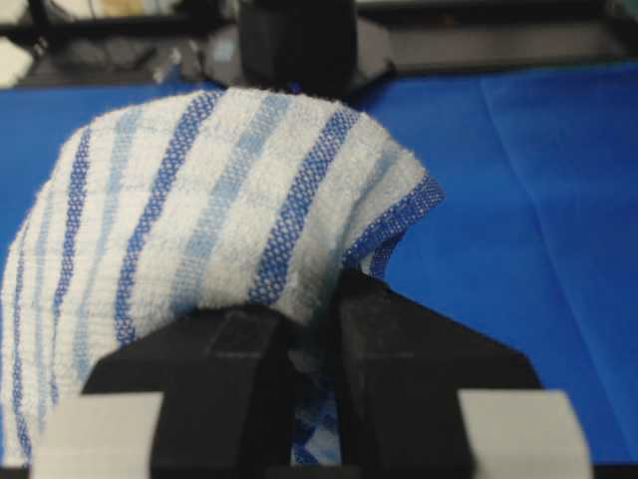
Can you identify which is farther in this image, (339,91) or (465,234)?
(339,91)

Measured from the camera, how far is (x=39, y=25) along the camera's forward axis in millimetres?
781

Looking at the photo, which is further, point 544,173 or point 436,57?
point 436,57

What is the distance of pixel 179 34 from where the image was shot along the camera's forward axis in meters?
0.774

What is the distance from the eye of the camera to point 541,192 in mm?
540

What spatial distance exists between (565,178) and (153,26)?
1.673ft

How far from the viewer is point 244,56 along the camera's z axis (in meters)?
0.662

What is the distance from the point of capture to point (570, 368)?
0.412 m

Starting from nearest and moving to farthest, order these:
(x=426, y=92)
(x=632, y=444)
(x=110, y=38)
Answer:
(x=632, y=444) → (x=426, y=92) → (x=110, y=38)

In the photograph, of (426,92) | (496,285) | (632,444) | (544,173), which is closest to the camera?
(632,444)

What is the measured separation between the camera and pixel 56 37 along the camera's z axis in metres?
0.780

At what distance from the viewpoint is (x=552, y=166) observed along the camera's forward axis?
56.5 cm

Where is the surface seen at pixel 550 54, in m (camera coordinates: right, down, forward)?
(0.260, -0.215, 0.714)

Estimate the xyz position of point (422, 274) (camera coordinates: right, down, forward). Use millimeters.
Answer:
(78, 19, 475)

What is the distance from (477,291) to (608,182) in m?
0.180

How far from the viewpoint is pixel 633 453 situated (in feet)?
1.211

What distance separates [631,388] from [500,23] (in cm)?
51.4

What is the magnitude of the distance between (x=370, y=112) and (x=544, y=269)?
24.7 centimetres

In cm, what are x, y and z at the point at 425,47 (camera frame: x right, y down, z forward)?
(12.5, -22.9, 73.4)

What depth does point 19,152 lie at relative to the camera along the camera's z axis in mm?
604

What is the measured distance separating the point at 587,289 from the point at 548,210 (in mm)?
87

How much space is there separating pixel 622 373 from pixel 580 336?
3.5 centimetres

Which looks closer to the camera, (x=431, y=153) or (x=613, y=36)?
(x=431, y=153)
